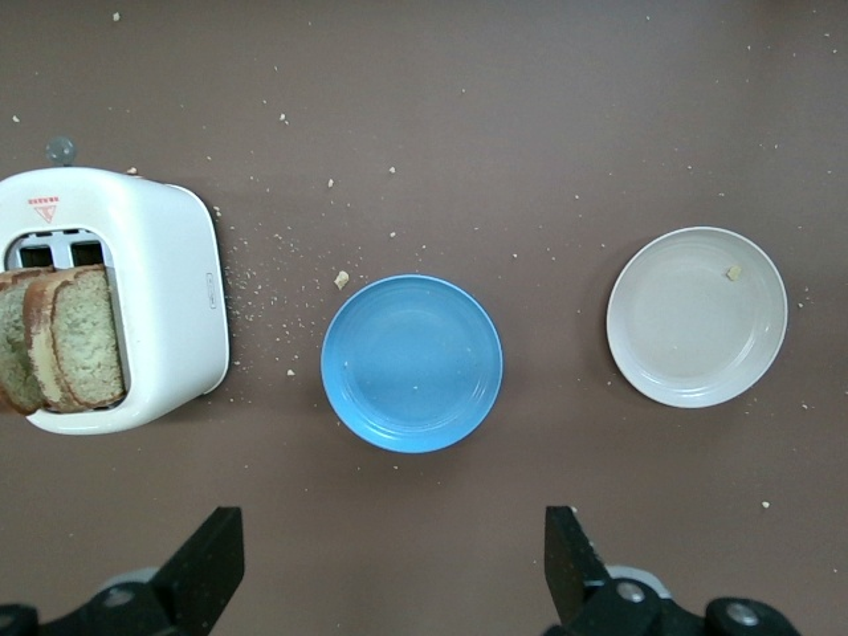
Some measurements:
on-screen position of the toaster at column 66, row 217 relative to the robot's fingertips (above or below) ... above
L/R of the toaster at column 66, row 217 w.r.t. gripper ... left
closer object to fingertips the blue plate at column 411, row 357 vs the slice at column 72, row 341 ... the slice
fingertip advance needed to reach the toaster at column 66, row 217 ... 25 centimeters
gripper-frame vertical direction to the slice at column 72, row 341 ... up
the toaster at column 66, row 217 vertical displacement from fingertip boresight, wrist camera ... 13 centimeters up
